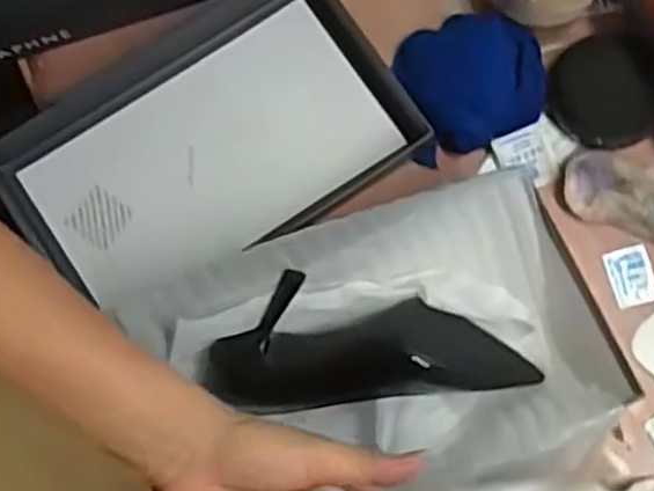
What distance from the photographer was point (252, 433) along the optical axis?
43.0 cm

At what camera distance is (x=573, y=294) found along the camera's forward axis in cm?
63.6

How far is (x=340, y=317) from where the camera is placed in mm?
612

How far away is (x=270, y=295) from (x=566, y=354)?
0.769ft

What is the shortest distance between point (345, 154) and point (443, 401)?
0.717ft

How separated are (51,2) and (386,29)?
26.5 centimetres

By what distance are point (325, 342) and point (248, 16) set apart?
0.287 meters

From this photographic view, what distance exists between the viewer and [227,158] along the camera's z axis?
698 millimetres

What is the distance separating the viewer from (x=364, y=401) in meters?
0.585

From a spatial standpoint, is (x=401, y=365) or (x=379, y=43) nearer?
(x=401, y=365)

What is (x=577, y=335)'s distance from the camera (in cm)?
63.6

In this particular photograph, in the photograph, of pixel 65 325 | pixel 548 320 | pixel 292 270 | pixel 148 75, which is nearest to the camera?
pixel 65 325

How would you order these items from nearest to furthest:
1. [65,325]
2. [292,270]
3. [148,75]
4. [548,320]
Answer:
[65,325]
[292,270]
[548,320]
[148,75]

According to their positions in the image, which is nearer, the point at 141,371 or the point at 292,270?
the point at 141,371

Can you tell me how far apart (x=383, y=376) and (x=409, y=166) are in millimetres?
190

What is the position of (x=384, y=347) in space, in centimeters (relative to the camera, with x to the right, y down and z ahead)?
(3.9, 6.9, 57.1)

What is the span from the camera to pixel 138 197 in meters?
0.681

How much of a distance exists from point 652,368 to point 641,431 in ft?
0.159

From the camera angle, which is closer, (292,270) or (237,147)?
(292,270)

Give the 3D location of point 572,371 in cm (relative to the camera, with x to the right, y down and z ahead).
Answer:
(18.6, 9.5, 63.4)

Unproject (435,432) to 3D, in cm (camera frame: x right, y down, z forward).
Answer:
(7.6, 13.0, 58.5)

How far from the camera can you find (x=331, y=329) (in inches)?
24.25

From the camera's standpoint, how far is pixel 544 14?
65.3cm
